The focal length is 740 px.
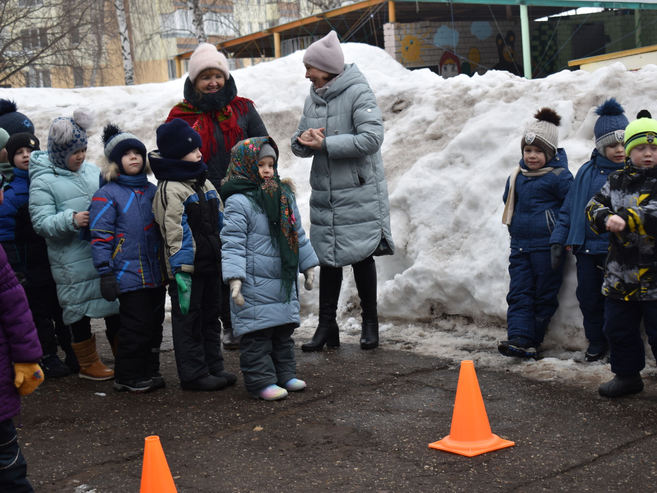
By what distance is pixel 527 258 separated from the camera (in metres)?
5.62

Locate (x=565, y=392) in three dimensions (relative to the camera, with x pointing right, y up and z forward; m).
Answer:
(1.50, -0.92, 4.68)

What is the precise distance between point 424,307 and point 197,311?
7.48 ft

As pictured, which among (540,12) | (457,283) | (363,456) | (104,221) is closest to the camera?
(363,456)

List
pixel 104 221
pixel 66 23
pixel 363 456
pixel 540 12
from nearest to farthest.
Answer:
pixel 363 456, pixel 104 221, pixel 540 12, pixel 66 23

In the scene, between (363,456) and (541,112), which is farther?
(541,112)

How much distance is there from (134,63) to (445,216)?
3604cm

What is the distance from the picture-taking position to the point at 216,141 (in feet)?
19.5

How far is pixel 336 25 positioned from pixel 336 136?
15630mm

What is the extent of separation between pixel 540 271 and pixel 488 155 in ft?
7.10

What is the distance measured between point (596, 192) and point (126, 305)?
3389 mm

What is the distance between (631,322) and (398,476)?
76.9 inches

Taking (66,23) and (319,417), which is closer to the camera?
(319,417)

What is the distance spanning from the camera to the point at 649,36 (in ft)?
66.1

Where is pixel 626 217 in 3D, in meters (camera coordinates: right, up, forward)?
(1.74, 0.17, 4.30)

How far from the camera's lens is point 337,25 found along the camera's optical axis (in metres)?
20.5

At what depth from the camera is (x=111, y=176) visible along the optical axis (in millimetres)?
5200

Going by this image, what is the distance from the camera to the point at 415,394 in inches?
190

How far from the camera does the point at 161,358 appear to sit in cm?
626

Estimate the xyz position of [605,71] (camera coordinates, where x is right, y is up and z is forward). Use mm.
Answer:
(2808, 1775, 7479)

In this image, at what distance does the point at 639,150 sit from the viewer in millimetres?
4422

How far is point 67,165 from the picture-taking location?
558 cm

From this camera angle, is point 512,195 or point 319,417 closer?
point 319,417
